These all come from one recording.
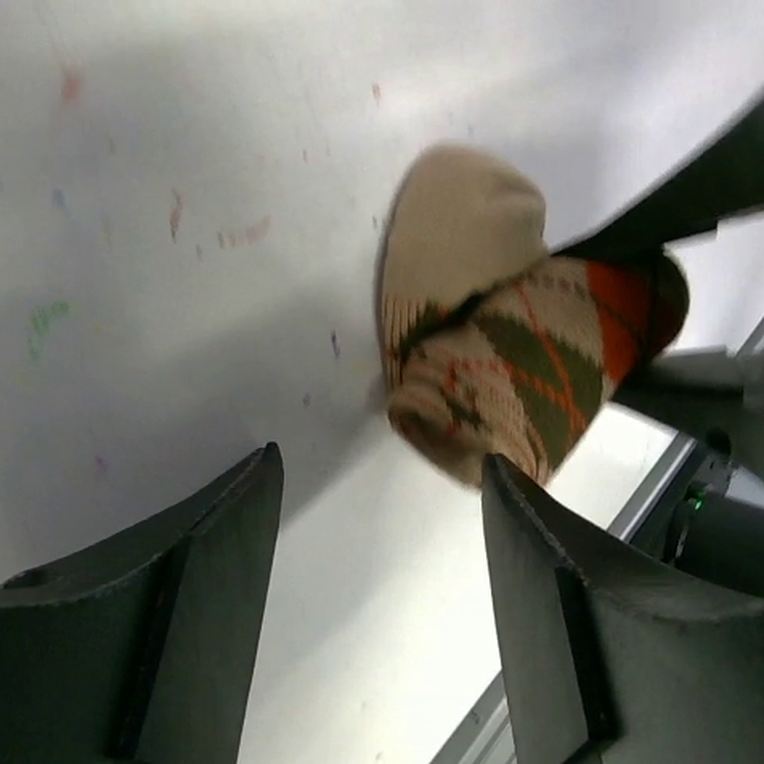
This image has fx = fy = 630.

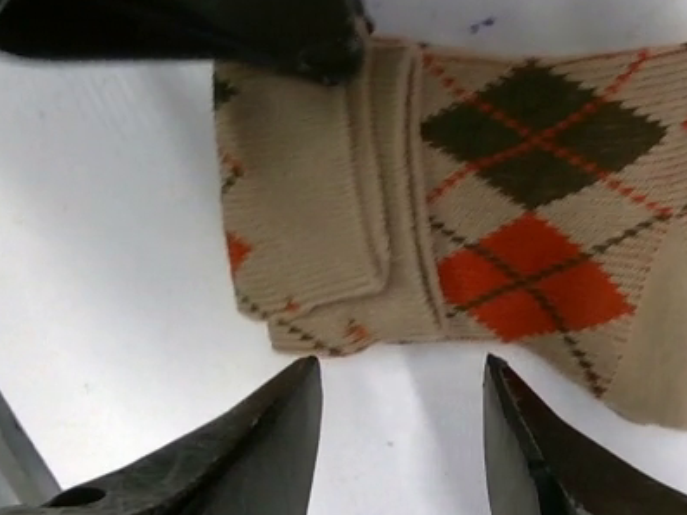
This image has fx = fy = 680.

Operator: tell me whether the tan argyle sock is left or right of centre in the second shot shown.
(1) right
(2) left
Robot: (1)
